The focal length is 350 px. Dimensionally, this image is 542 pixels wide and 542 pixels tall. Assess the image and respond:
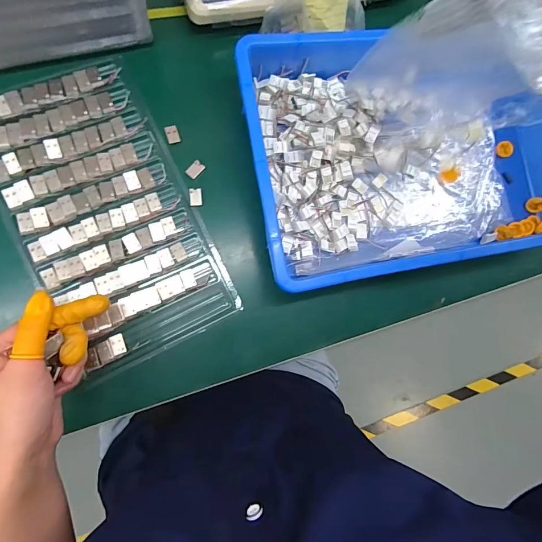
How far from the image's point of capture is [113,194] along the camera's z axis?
13.38 inches

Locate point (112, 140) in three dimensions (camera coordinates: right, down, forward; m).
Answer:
(-0.158, -0.130, 0.344)

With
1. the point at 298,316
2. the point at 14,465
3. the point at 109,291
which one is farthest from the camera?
the point at 298,316

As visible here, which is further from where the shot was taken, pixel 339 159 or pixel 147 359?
pixel 339 159

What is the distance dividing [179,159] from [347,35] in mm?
207

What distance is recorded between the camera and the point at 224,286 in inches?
13.95

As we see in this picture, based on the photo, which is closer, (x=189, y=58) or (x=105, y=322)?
(x=105, y=322)

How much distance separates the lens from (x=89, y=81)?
34.5 centimetres

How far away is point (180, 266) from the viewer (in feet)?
1.137

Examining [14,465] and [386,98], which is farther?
[386,98]

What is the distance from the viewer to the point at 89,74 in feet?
1.134

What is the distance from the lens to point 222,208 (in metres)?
0.366

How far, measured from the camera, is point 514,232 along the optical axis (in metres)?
0.406

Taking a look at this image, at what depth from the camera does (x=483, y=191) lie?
15.96 inches

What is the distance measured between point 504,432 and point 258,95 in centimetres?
102.6

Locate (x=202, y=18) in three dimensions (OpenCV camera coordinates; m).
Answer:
(-0.071, -0.261, 0.354)

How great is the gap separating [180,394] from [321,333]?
0.518 feet

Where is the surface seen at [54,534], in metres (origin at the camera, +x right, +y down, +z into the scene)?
(-0.166, 0.202, 0.270)

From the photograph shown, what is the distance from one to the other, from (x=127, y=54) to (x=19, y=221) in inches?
7.90

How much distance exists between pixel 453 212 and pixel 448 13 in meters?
0.219

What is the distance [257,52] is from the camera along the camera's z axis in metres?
0.332

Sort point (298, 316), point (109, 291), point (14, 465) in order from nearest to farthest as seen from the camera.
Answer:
point (14, 465)
point (109, 291)
point (298, 316)

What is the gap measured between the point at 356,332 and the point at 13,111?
16.34 inches
